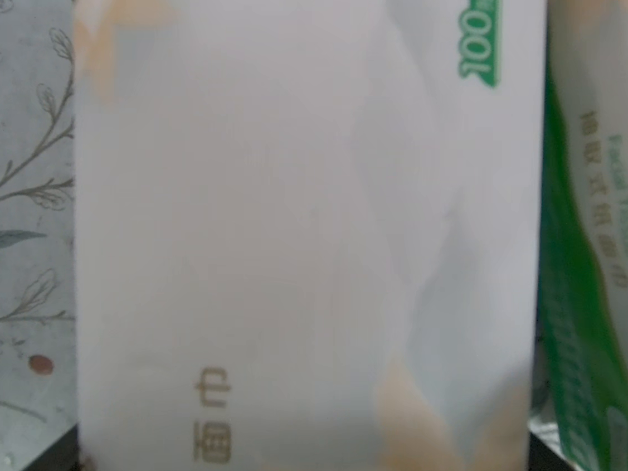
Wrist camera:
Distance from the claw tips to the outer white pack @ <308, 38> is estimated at eight centimetres.
